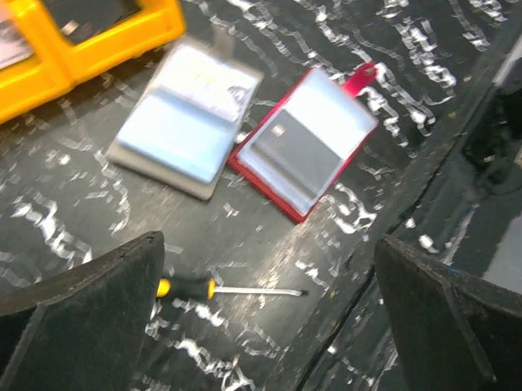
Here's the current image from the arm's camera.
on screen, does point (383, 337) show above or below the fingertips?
Below

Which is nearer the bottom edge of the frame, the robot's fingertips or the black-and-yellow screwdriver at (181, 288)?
The black-and-yellow screwdriver at (181, 288)

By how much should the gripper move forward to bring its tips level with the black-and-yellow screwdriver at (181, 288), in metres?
0.059

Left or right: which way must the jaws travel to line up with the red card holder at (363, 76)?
right

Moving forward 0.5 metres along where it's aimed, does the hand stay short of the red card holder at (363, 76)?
No

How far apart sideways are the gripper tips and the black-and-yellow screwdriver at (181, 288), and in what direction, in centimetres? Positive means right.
-8.0

